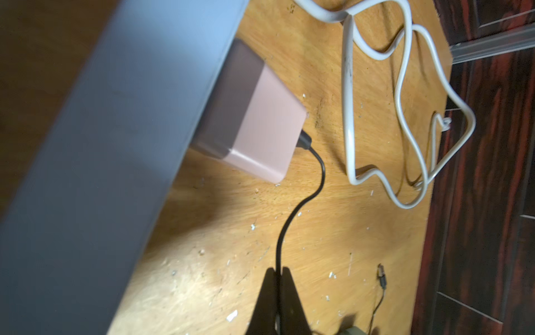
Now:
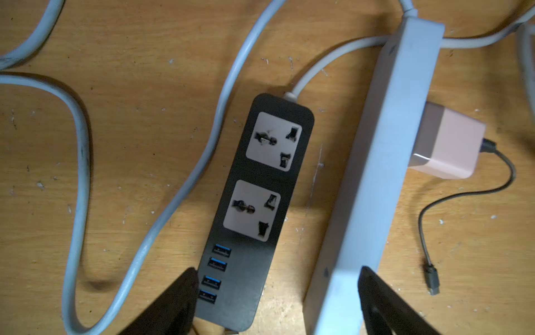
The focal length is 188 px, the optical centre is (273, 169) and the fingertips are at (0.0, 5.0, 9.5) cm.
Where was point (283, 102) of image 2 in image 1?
out of view
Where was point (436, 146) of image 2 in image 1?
[242, 130]
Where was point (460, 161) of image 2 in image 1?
[273, 159]
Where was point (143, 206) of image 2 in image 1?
out of view
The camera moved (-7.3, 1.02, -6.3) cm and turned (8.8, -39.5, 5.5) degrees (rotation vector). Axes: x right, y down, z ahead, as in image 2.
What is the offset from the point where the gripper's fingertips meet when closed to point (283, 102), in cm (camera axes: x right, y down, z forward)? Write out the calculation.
Same point in image 1: out of view, so can't triangulate
Depth ~ 13.9 cm
Right of the camera ~ 0.7 cm
Down from the camera ~ -4.6 cm
Offset = (right, down, depth) - fingertips = (0.7, -4.6, 13.9) - (0.0, 5.0, 9.5) = (0.7, -9.6, 4.4) cm
Between the fingers? no
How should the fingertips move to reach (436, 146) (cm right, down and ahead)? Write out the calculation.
Same point in image 1: (242, 130)
Lens distortion: small
Without the rotation = (242, 130) rotated by (-8.8, 39.5, -5.5) degrees = (379, 154)
Shift in x = 379 - 436 = -57 px
Pixels from centre = 379 - 273 = 106 px
Depth = (focal length * move right - pixels from centre * move ahead) / shift = (188 * (-7.3) - 106 * (-6.3)) / (-57) = (-1372.4 - (-667.8)) / (-57) = -704.6 / (-57) = 12.4 cm
Right of the camera = (x - centre x) * depth / focal length = (436 - 273) * 12.4 / 188 = 10.8 cm
Down from the camera = (y - centre y) * depth / focal length = (146 - 169) * 12.4 / 188 = -1.5 cm
Offset = (right, down, depth) - fingertips = (10.8, -1.5, 12.4) - (0.0, 5.0, 9.5) = (10.8, -6.5, 2.9) cm
Between the fingers? no
